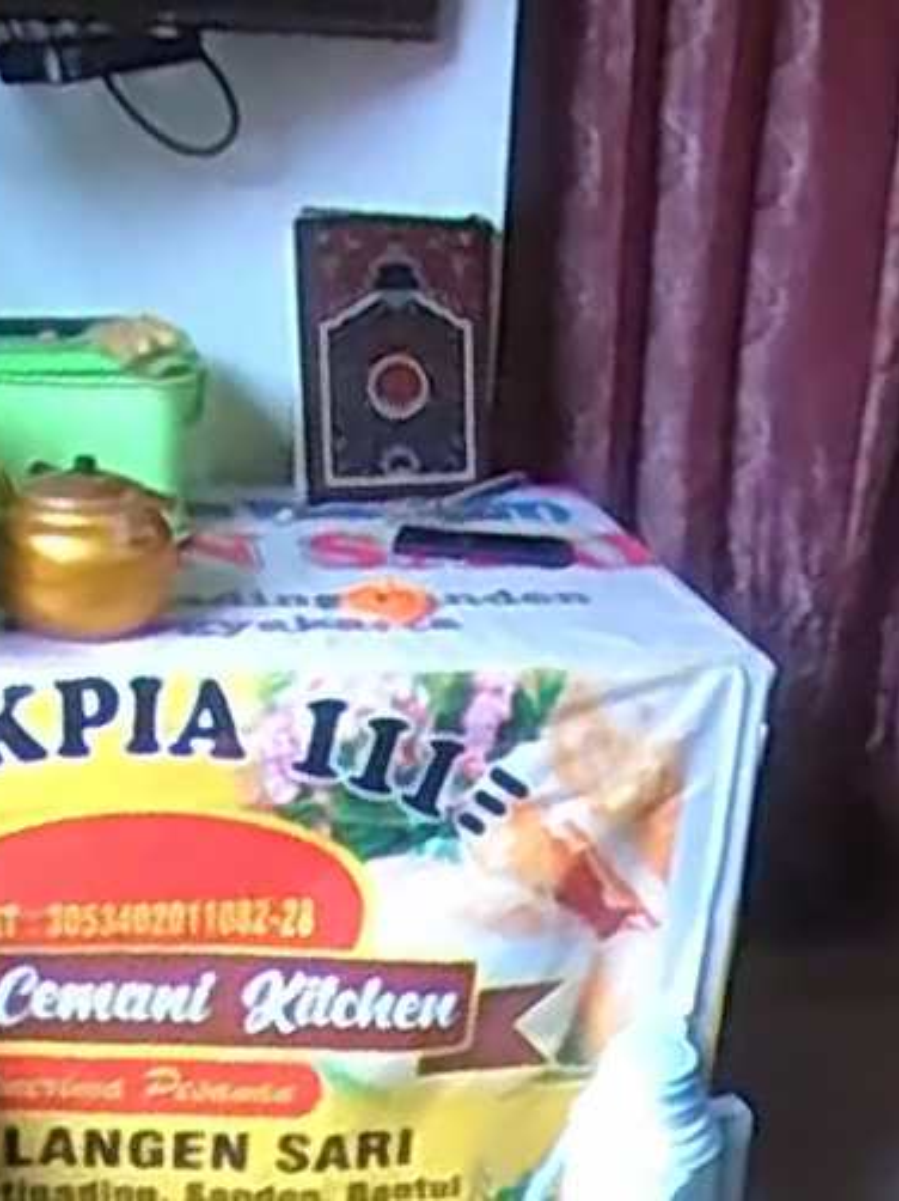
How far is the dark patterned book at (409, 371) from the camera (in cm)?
183.6
